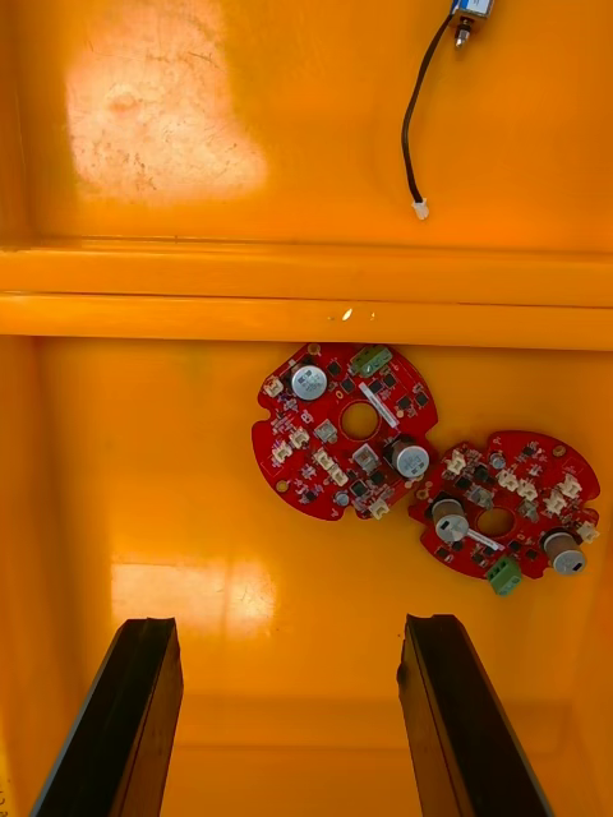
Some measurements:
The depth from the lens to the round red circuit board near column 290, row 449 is 244 mm.
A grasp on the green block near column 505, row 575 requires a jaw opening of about 17 mm.
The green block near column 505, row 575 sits 262 mm from the camera.
